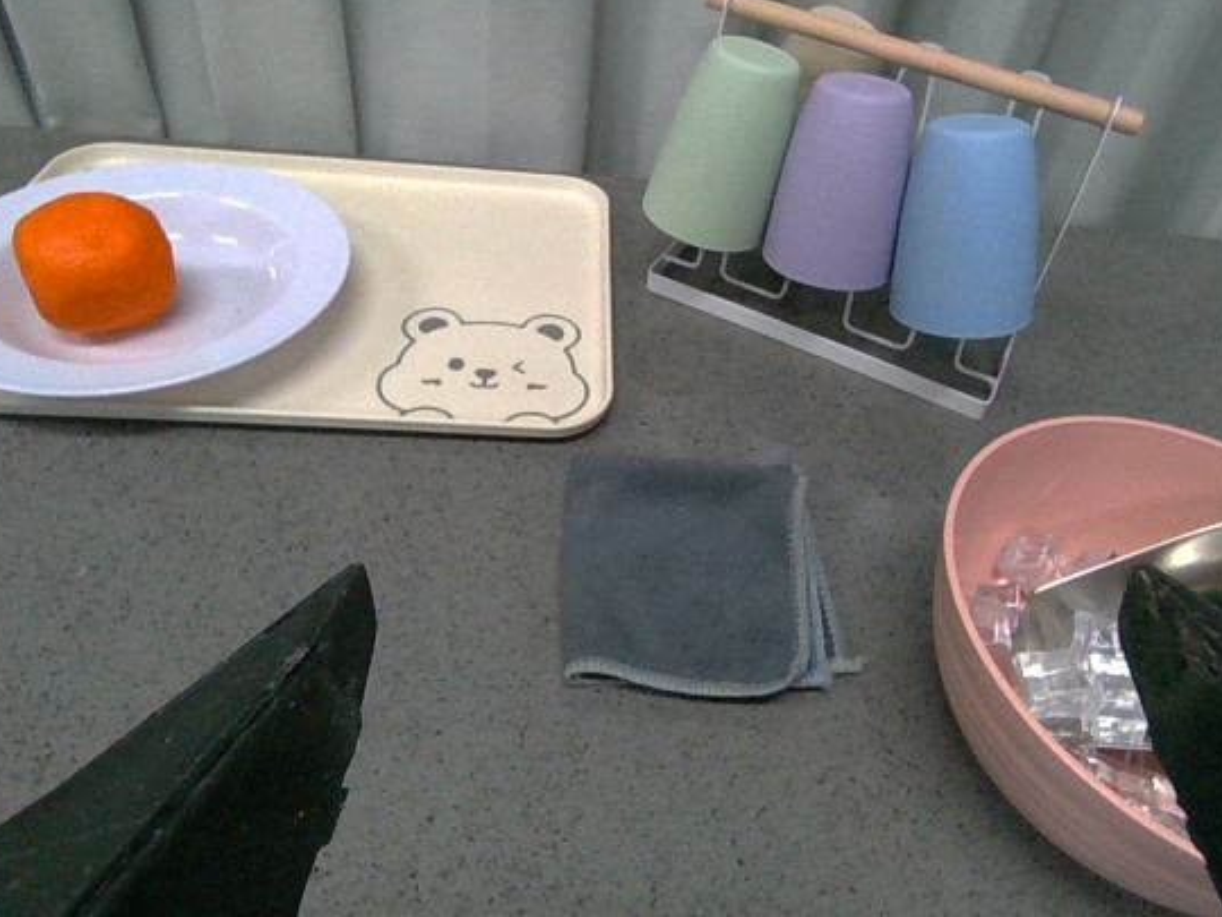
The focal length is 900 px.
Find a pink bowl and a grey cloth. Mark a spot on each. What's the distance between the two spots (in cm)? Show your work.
Pink bowl: pixel (1098, 481), depth ~ 40.2 cm
Grey cloth: pixel (691, 576), depth ~ 41.0 cm
Gap in the image plane ~ 18.7 cm
Depth gap = 41.0 - 40.2 = 0.8 cm
Total distance = sqrt(gap in the image plane**2 + depth gap**2) = sqrt(18.7**2 + 0.8**2) = 18.7 cm
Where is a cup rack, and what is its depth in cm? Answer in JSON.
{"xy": [847, 329], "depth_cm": 57.5}
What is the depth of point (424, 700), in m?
0.358
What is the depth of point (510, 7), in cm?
62.5
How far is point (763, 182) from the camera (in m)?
0.522
